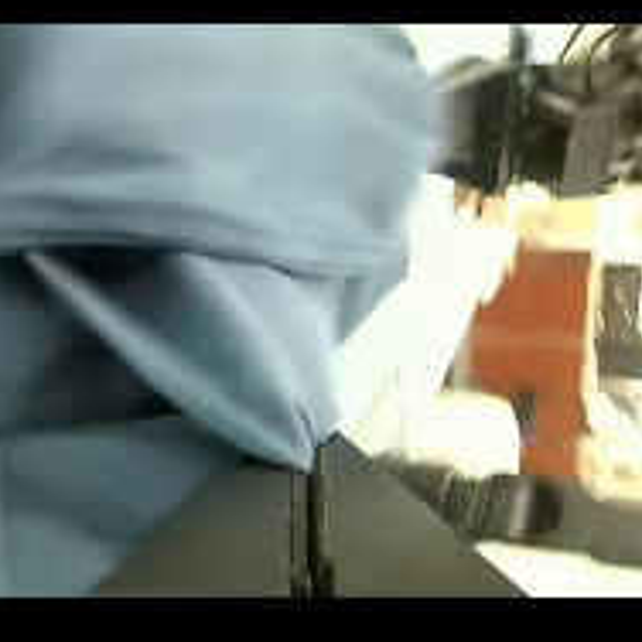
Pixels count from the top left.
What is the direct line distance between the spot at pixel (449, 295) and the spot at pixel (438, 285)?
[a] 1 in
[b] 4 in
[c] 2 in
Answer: [c] 2 in
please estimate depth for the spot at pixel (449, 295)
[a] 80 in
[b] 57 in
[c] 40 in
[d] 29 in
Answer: [c] 40 in
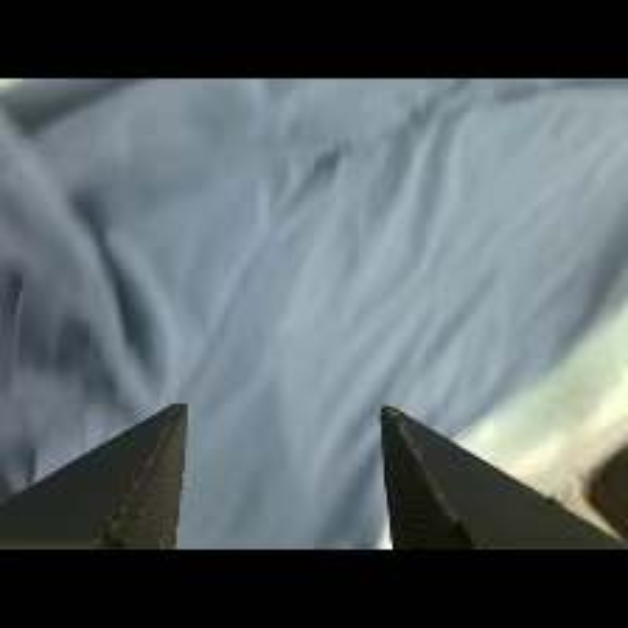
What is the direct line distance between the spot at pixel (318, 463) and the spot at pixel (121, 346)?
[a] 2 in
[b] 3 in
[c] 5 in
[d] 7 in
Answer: [d] 7 in
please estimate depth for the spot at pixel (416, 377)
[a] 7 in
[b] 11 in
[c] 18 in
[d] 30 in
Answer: [c] 18 in
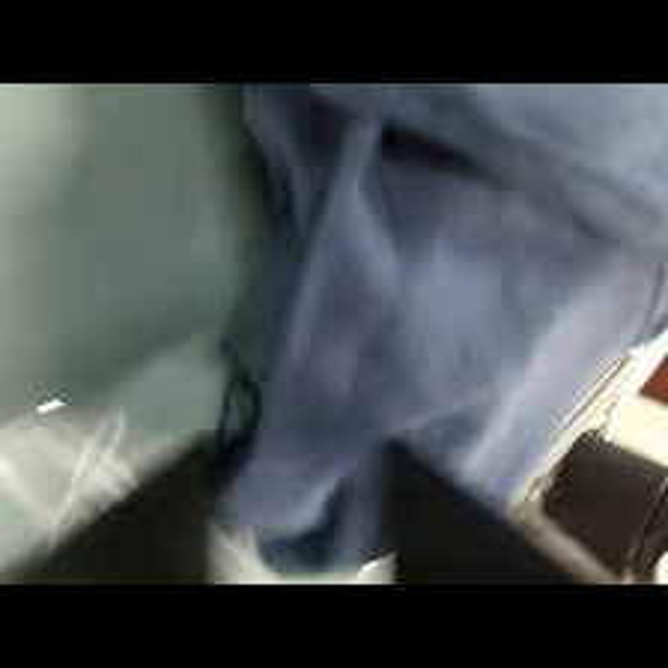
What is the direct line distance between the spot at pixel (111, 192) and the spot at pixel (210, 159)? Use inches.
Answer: 1 in
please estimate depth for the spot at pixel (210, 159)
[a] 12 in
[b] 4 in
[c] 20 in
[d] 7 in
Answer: [d] 7 in
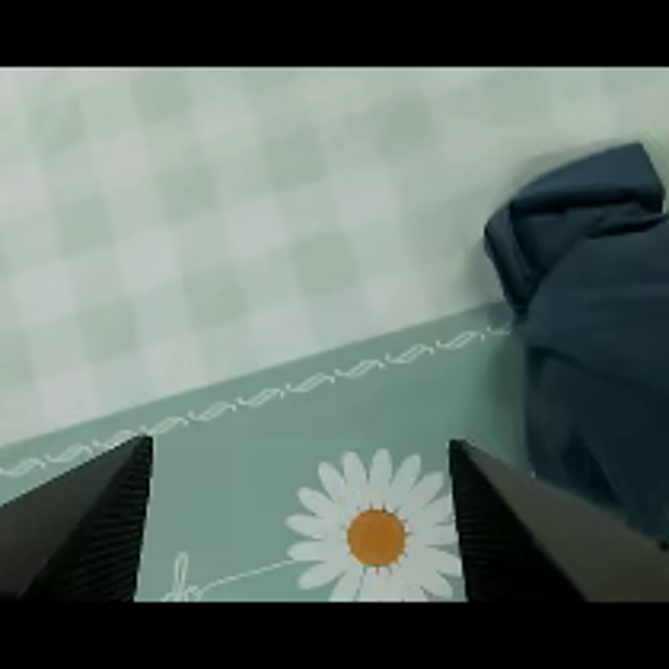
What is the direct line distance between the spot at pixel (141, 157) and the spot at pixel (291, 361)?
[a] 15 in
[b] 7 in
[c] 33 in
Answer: [b] 7 in
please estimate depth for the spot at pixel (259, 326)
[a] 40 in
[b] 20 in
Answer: [b] 20 in
